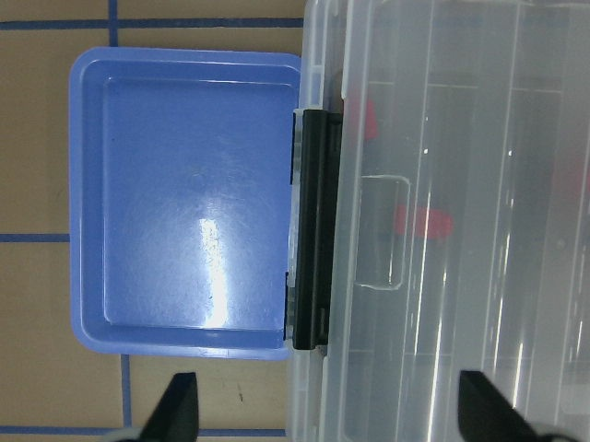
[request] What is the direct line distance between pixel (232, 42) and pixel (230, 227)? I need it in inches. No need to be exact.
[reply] ~8 inches
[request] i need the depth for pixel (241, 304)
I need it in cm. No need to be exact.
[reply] The depth is 50 centimetres.
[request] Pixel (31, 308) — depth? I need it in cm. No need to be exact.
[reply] That's 51 centimetres.
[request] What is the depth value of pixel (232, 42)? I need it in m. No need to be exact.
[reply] 0.48 metres.
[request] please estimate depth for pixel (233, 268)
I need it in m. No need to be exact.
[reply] 0.50 metres from the camera.
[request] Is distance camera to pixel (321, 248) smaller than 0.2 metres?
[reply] no
